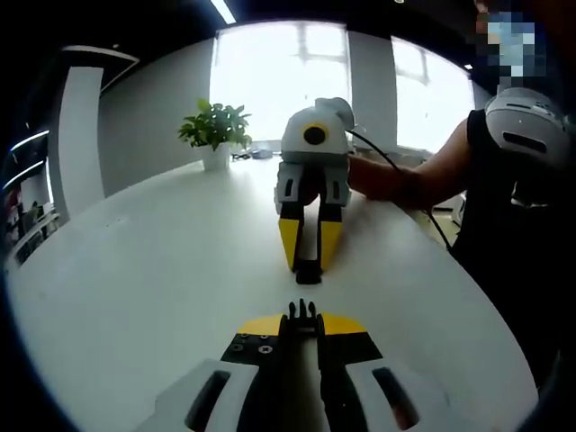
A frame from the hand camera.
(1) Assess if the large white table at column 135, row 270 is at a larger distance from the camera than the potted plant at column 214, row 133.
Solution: nope
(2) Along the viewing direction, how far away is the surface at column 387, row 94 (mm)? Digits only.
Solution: 1682
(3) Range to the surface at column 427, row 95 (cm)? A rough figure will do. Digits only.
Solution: 162
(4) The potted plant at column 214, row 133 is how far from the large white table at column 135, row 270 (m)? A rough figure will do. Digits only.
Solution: 0.72
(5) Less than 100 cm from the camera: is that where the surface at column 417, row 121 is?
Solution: nope
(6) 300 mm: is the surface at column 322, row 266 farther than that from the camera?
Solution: nope
